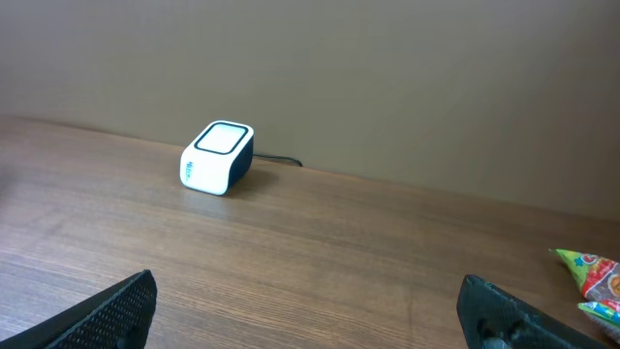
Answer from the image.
Measured from the fingertips, the small crinkly packet at (595, 270) is 44.0 cm away.
For the fingertips to be even with the glossy white rounded barcode scanner, the arm must advance 38.9 cm.
With respect to the fingers, the glossy white rounded barcode scanner is located on the left.
